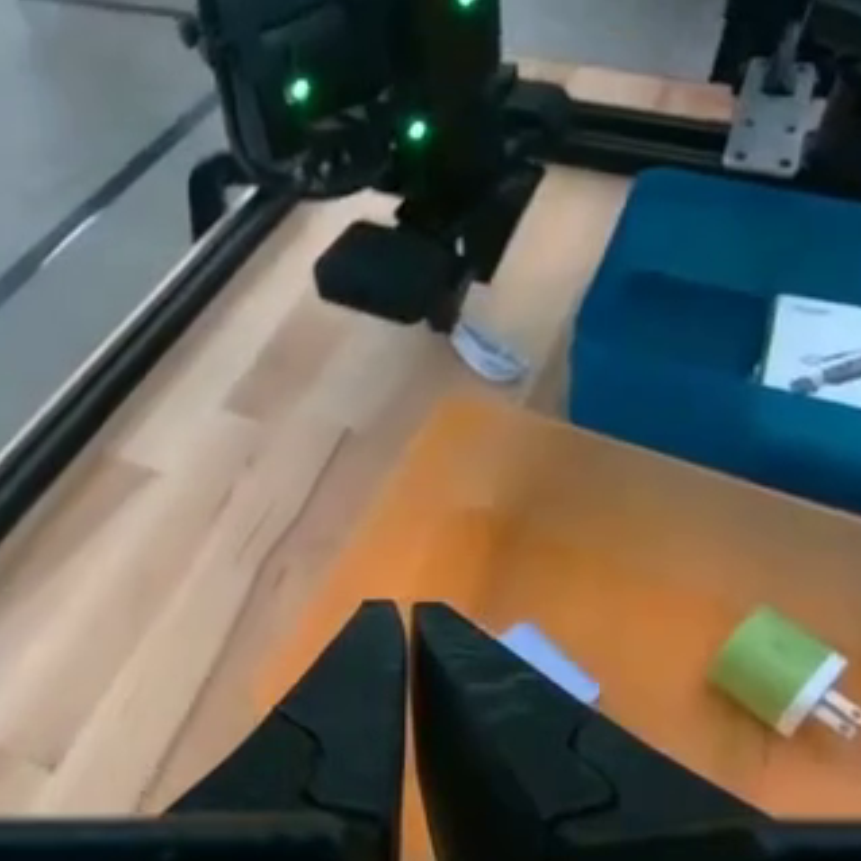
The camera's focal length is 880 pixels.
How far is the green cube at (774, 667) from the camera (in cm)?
35.2
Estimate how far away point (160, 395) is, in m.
0.51
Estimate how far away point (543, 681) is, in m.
0.08
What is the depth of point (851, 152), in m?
0.58
